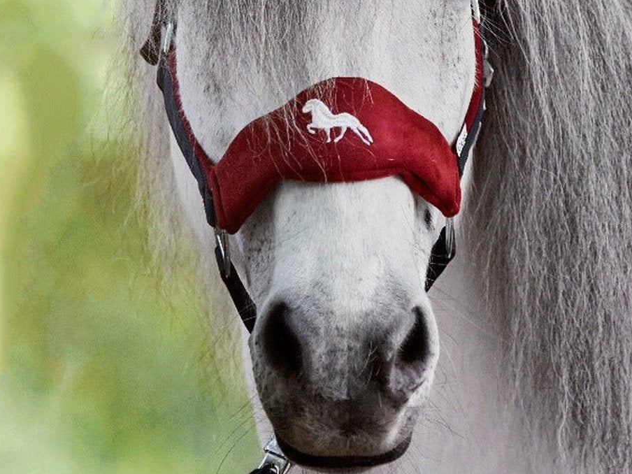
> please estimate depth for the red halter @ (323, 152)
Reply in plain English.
The red halter @ (323, 152) has a depth from the camera of 114.4 cm.
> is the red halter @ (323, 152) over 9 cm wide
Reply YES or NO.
YES
